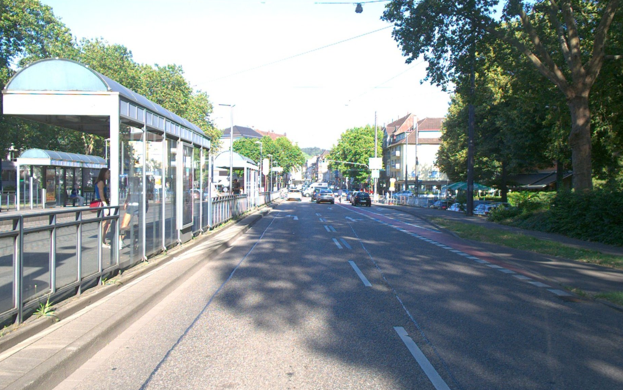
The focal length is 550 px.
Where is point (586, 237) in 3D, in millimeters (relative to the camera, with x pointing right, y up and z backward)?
(8860, -1308, -17671)

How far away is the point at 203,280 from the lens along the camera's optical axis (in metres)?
9.13

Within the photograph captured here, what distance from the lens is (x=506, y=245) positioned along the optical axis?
15976mm

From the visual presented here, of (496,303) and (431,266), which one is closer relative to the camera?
(496,303)

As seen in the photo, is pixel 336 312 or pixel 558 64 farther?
pixel 558 64

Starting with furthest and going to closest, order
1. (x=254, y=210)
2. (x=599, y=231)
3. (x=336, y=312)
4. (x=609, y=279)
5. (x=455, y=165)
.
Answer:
(x=455, y=165)
(x=254, y=210)
(x=599, y=231)
(x=609, y=279)
(x=336, y=312)

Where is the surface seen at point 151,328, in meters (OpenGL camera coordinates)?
(-1.77, -1.41, -6.08)

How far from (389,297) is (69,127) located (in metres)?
6.45

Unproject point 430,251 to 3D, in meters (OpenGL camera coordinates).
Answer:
(3.09, -1.39, -14.25)

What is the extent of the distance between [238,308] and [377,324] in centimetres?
186

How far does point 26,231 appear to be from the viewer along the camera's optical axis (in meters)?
5.17

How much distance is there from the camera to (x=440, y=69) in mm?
25549

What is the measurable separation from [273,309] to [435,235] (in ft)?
42.1

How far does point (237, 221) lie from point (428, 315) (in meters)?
15.7

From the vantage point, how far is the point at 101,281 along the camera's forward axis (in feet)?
23.9

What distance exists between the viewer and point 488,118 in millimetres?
49926

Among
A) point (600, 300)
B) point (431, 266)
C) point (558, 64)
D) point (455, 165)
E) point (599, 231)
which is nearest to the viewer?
point (600, 300)

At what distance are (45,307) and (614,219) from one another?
54.4 ft

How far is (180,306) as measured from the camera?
7217 mm

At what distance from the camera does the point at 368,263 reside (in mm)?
11586

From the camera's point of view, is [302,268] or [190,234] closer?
[302,268]

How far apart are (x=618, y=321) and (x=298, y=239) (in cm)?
1109

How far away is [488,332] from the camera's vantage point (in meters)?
6.07
